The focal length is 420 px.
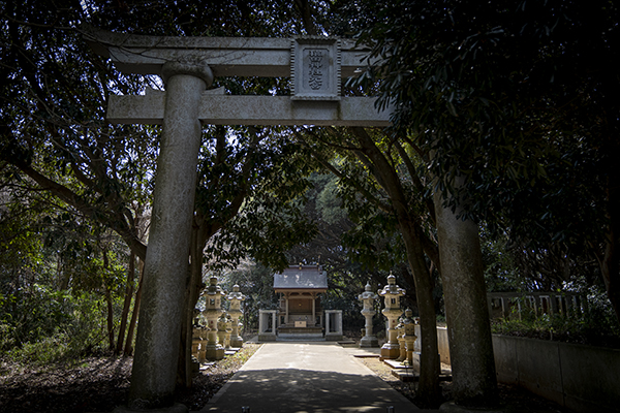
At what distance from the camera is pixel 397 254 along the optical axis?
27.2 ft

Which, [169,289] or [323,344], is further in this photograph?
[323,344]

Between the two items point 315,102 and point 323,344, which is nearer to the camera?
point 315,102

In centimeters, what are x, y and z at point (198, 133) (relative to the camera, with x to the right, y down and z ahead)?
(-124, -81, 467)

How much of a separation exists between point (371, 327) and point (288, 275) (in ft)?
23.3

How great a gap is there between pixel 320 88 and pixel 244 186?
141 inches

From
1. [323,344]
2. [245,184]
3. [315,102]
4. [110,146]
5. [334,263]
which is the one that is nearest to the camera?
[315,102]

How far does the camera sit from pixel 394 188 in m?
7.00

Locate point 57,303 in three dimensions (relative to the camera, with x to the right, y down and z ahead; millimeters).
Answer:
(-6681, 2555, 11078)

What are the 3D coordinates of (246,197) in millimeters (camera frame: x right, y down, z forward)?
(-1274, -176, 8398)

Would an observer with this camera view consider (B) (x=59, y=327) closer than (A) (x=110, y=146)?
No

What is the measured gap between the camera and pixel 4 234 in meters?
6.79

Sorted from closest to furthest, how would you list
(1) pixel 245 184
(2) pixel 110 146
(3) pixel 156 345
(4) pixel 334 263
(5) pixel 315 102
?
(3) pixel 156 345 < (5) pixel 315 102 < (2) pixel 110 146 < (1) pixel 245 184 < (4) pixel 334 263

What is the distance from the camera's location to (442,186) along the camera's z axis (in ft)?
13.3

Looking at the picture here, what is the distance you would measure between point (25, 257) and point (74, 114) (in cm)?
537

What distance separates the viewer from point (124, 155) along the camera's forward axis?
20.8 feet

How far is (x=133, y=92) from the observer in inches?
285

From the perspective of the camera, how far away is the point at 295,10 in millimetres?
7664

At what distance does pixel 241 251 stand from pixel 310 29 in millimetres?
4544

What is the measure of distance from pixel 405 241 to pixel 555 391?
9.94 ft

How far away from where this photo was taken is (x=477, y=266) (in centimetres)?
424

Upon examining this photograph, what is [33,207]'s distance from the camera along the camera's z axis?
6961 millimetres

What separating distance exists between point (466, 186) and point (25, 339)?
11.9m
